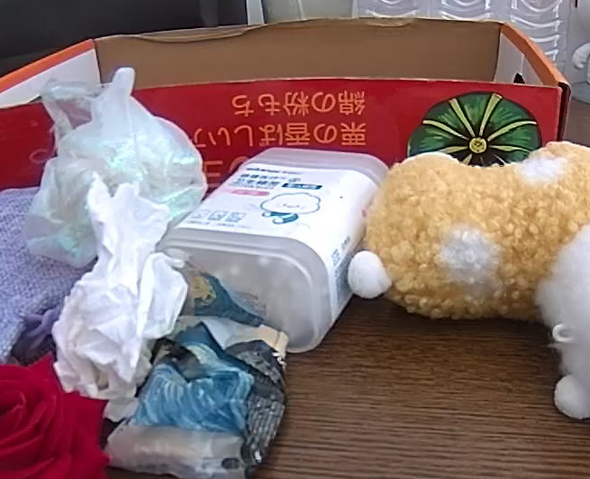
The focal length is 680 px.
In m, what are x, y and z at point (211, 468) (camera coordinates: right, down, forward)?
(-0.023, 0.059, 0.170)

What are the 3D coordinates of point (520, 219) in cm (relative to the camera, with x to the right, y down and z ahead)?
(7.3, -0.8, 21.2)

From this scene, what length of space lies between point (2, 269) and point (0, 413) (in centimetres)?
10.3

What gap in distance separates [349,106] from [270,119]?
0.04 m

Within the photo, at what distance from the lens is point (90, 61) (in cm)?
52.7

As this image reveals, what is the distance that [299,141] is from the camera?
12.14 inches

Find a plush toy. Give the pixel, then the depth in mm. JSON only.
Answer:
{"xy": [547, 276], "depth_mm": 205}

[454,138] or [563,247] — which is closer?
[563,247]

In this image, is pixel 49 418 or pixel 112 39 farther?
pixel 112 39

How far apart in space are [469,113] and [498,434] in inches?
6.05

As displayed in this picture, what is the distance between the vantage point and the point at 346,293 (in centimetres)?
23.0

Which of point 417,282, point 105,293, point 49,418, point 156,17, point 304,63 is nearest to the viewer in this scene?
point 49,418

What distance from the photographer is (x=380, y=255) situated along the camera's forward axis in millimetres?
223

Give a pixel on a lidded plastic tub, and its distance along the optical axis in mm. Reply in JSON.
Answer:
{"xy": [284, 249], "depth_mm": 217}

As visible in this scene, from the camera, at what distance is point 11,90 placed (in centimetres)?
41.9

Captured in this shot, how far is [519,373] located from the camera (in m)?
0.21

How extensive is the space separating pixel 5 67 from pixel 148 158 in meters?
0.48

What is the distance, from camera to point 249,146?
0.31 metres

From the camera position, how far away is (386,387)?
0.21m
